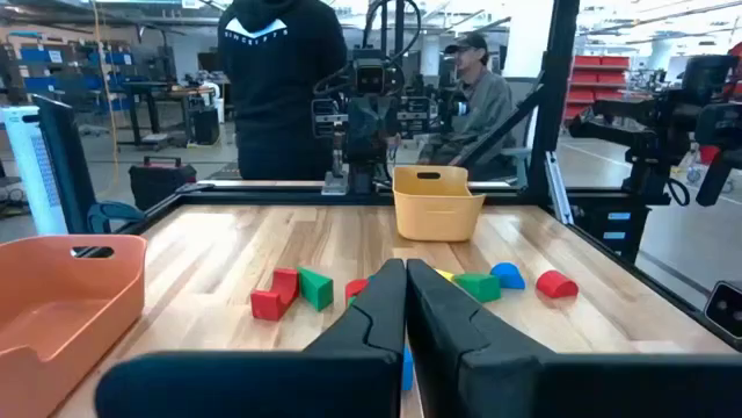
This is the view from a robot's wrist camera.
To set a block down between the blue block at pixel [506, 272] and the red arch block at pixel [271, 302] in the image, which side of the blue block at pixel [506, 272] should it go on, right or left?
left
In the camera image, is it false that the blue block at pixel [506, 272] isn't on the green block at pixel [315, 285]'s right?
yes
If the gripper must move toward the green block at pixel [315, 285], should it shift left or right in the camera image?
left
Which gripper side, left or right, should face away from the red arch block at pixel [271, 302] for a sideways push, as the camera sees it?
right
